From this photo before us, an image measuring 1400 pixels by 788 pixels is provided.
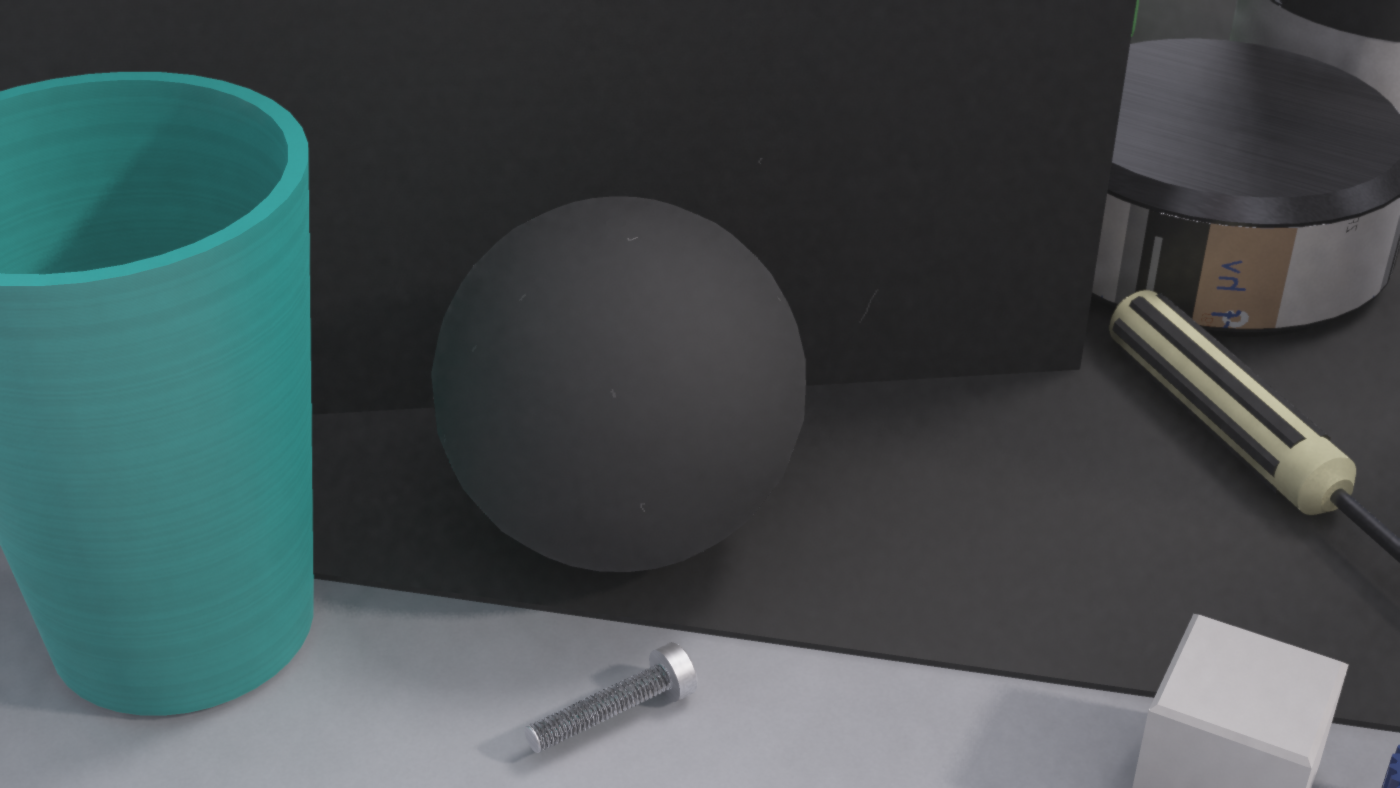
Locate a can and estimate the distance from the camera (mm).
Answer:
(1249, 188), 386 mm

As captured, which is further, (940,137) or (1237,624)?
(940,137)

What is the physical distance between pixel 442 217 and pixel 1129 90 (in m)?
0.166

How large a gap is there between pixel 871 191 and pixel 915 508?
0.063m

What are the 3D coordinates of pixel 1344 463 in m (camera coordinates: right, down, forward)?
(0.121, 0.013, 0.347)

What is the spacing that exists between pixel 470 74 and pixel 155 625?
0.114m

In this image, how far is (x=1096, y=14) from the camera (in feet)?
1.133

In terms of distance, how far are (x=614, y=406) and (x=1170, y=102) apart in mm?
183

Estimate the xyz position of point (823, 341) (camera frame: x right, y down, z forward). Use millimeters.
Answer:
(26, -11, 382)

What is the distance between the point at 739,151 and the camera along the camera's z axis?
0.354m

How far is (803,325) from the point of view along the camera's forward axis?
379 millimetres

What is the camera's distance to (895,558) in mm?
344

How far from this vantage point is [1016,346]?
38.8 centimetres

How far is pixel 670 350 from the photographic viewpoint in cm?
29.9

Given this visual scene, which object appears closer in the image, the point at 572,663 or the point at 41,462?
the point at 41,462

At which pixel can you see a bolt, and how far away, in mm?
[619,697], 307 mm

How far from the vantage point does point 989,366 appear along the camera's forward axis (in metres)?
0.391

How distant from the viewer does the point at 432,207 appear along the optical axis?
354 mm

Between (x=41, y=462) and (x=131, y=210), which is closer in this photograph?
(x=41, y=462)
